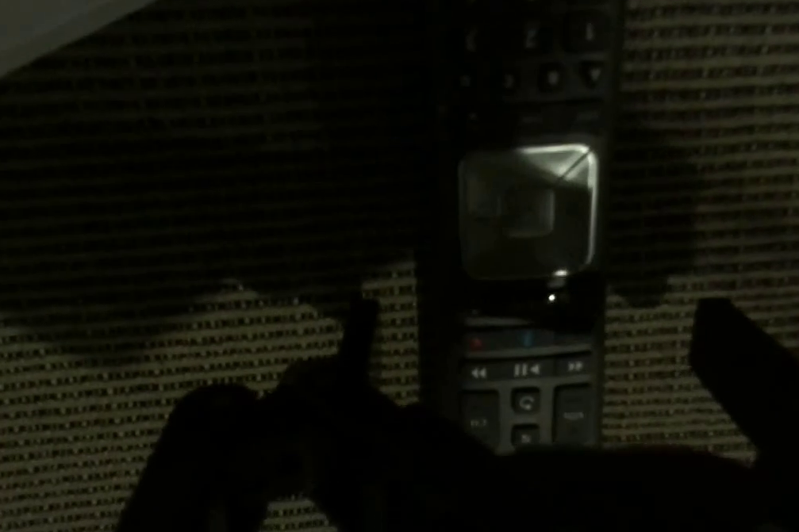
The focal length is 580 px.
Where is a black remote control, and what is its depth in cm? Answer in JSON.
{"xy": [530, 15], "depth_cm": 12.6}
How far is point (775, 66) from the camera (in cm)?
15.8
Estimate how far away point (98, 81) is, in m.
0.139
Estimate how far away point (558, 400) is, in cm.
16.0
